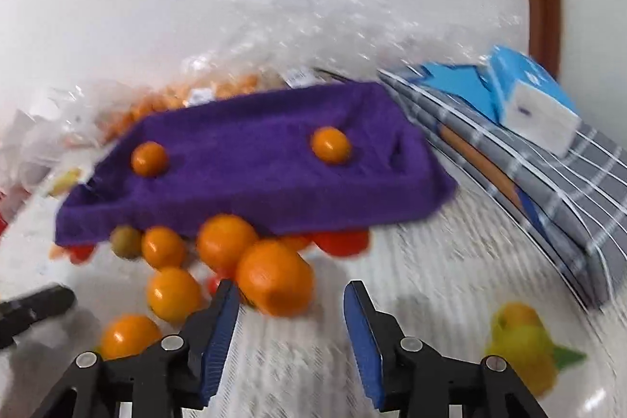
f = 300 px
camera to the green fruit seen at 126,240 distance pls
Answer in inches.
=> 8.4 in
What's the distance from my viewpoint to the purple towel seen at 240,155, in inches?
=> 11.9 in
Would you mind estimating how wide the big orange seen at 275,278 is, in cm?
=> 4.5 cm
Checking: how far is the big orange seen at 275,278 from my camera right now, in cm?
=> 14.8 cm
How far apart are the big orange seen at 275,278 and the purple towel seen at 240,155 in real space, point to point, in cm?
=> 18.6 cm
